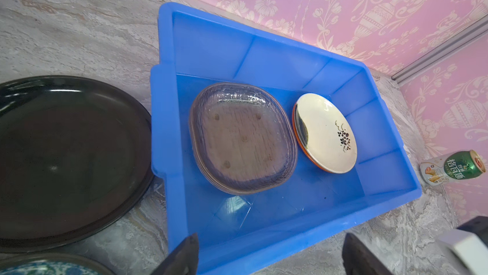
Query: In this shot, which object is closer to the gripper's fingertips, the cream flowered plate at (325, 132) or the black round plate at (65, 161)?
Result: black round plate
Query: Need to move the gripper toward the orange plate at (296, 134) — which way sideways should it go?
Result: right
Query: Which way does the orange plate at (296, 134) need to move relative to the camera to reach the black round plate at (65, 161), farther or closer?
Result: closer
